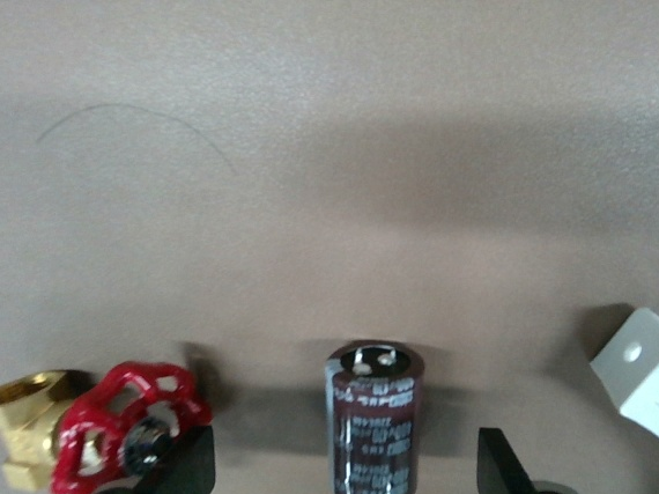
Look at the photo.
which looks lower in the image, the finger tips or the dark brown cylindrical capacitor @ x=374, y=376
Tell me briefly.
The finger tips are lower in the image.
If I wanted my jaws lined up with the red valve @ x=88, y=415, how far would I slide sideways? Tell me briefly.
67 mm to the left or so.
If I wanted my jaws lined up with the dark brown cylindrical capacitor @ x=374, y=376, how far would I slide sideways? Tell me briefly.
10 mm to the right or so.
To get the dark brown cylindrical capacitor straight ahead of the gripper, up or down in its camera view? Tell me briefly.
Needs to go up.
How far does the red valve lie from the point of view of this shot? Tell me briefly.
120 mm or so.
